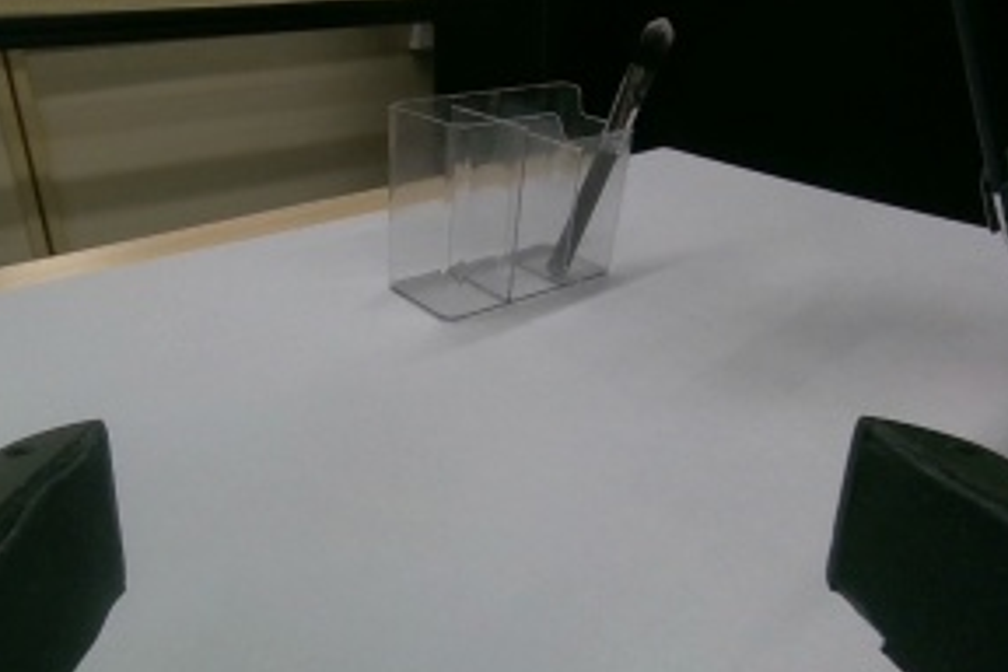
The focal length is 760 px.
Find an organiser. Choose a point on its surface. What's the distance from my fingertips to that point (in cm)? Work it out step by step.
Where the fingertips would meet: at (461, 450), depth ≈ 11.4 cm
Organiser: at (505, 162), depth ≈ 36.8 cm
Ahead = object depth - fingertip depth = 36.8 - 11.4 = 25.4 cm
Right of the fingertips ≈ 4.3 cm
Down from the fingertips ≈ -12.3 cm
Distance = √(ahead² + right² + down²) = √(25.4² + 4.3² + (-12.3)²) = 28.5 cm
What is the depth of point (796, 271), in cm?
46.5
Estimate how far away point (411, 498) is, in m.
0.28
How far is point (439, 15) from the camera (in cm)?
139.5
